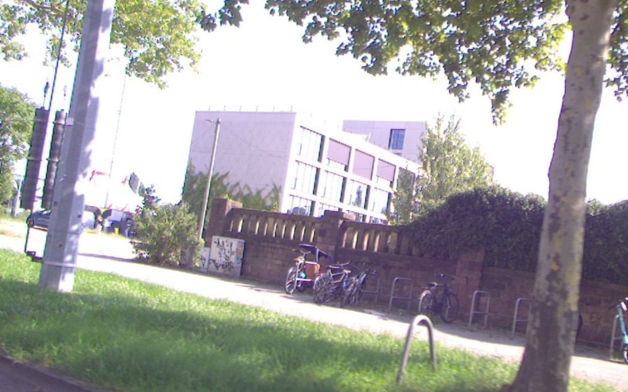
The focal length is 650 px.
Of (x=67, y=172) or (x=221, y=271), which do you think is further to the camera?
(x=221, y=271)

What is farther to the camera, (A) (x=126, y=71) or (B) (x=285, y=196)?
(B) (x=285, y=196)

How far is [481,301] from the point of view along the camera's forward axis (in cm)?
1580

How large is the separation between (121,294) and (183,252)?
1148 centimetres

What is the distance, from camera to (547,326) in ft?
19.1

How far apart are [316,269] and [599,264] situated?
24.5 ft

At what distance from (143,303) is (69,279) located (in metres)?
1.83

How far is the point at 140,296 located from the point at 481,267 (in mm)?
8578

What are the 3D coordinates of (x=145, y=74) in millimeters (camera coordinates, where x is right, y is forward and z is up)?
(-5647, 23607, 3950)

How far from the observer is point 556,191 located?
5921mm

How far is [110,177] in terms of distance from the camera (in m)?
66.7

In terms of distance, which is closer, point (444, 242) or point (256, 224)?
point (444, 242)

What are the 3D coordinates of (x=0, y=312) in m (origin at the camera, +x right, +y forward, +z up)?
(-3.32, 7.38, -1.22)

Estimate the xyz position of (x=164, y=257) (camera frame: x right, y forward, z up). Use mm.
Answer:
(-5013, 22986, -2075)

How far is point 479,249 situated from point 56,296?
32.7 feet

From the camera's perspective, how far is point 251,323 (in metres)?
9.58

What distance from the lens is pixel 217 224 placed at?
72.3 ft

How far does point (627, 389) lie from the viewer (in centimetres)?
789

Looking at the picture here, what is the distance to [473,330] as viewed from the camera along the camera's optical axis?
13.7 metres

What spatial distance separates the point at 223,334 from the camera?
7.95 m

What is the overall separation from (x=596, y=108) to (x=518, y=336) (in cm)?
915

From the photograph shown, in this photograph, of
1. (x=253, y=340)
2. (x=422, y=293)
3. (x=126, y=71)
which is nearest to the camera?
(x=253, y=340)

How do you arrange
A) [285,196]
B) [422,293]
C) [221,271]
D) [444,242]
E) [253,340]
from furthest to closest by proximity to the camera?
1. [285,196]
2. [221,271]
3. [444,242]
4. [422,293]
5. [253,340]
